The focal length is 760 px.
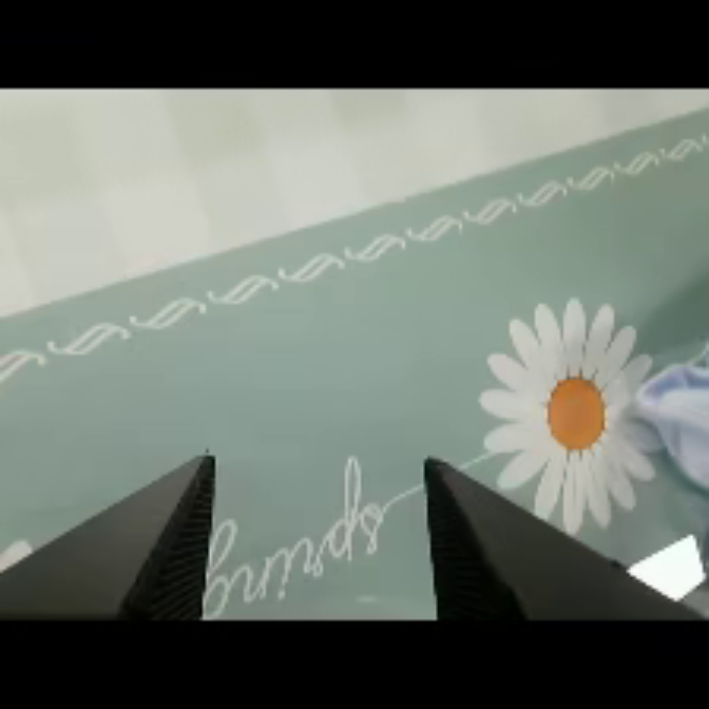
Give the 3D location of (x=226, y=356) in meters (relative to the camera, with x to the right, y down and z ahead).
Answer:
(-0.045, -0.005, 0.330)

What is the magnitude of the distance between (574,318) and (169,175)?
220 millimetres

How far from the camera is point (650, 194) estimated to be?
1.395ft

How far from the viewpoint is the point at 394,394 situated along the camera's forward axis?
36.0cm

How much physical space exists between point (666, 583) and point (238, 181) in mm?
313

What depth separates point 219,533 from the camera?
1.069 ft

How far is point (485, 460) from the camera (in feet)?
1.24

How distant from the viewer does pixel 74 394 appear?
0.31 metres

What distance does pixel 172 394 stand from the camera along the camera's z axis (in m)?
0.32

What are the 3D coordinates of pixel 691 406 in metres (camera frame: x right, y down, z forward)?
(0.205, 0.023, 0.431)

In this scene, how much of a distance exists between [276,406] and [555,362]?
0.15 metres

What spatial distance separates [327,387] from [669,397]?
20.6 centimetres

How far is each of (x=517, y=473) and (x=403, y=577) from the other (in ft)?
0.26

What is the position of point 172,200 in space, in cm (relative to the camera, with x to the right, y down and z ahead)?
(-6.7, -7.1, 32.4)

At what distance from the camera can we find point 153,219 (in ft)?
1.05

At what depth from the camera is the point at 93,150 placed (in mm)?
313

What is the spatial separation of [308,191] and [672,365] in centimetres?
23.1

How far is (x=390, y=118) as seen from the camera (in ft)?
1.20
